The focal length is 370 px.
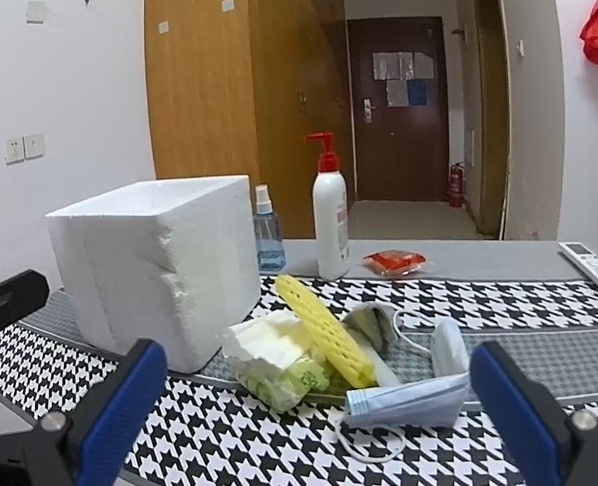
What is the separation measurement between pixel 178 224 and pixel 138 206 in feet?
0.665

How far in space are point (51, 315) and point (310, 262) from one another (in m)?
0.424

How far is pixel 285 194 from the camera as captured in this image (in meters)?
1.926

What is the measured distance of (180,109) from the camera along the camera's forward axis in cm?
160.3

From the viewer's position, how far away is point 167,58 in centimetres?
153.1

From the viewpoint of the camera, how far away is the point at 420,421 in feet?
0.790

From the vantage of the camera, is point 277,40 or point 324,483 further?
point 277,40

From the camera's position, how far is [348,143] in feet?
12.002

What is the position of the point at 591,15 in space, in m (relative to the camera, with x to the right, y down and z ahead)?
(1.074, -0.850, 0.819)

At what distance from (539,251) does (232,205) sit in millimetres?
495

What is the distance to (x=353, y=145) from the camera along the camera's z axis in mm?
3889

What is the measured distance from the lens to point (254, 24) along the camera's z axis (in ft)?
4.671

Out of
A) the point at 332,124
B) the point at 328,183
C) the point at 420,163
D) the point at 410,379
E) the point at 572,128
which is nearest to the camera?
the point at 410,379

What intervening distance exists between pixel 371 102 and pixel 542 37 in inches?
104.77

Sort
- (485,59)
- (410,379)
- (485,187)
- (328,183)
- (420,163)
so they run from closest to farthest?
(410,379), (328,183), (485,59), (485,187), (420,163)

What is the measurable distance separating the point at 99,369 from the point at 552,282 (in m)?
0.582

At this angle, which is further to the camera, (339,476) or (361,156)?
(361,156)

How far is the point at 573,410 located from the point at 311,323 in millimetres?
238

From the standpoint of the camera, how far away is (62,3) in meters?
1.001

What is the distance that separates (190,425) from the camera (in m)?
0.265

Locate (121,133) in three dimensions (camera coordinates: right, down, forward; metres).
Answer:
(-0.824, -0.502, 1.494)

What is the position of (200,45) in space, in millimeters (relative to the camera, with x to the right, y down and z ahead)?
(-465, -905, 1466)

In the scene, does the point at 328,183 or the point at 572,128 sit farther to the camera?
the point at 572,128
